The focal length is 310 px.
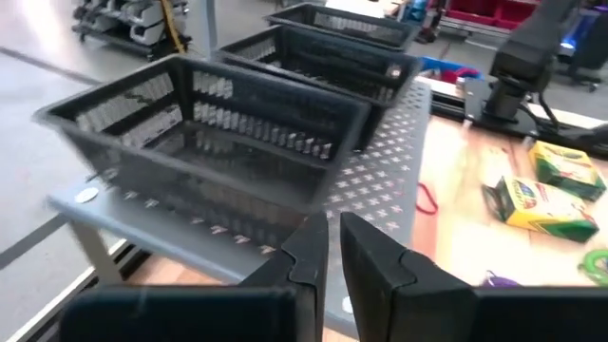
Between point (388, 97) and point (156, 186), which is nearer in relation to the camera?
point (156, 186)

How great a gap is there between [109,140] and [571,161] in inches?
23.76

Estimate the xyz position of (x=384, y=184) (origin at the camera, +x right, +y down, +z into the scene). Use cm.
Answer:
(5.7, 0.8, 22.5)

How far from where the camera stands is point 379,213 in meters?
0.203

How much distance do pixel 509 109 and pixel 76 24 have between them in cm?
385.2

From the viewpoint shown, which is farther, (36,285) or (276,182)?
(36,285)

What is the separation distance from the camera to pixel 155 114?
0.720ft

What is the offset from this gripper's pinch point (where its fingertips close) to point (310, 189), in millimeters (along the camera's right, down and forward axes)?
(-8, -8, 103)

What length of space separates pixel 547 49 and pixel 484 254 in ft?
1.133

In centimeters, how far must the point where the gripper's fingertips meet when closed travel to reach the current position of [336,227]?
8.2

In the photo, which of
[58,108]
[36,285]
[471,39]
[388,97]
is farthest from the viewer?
[471,39]

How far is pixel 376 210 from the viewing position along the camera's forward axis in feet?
0.669

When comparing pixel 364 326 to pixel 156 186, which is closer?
pixel 364 326

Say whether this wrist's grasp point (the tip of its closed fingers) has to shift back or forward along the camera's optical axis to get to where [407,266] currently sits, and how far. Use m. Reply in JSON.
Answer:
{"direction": "back", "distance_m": 0.044}

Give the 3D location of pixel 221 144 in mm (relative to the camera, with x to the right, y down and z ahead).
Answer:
(-66, -22, 238)

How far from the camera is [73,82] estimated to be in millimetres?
2257

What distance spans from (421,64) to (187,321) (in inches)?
11.35

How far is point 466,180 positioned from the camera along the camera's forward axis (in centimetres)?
45.8

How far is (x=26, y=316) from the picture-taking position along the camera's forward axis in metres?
0.987

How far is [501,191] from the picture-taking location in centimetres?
42.4

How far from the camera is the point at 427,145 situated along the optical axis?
0.522m

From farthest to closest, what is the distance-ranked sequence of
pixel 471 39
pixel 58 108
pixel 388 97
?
pixel 471 39 → pixel 388 97 → pixel 58 108

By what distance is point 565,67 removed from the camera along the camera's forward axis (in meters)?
2.968

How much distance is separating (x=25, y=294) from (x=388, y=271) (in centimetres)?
143.6

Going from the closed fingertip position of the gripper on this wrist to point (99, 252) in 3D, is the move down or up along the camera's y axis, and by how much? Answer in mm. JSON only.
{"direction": "down", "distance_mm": 41}

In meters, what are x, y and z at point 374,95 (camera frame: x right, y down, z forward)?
(0.068, -0.079, 0.309)

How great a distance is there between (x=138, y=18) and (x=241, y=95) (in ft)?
10.100
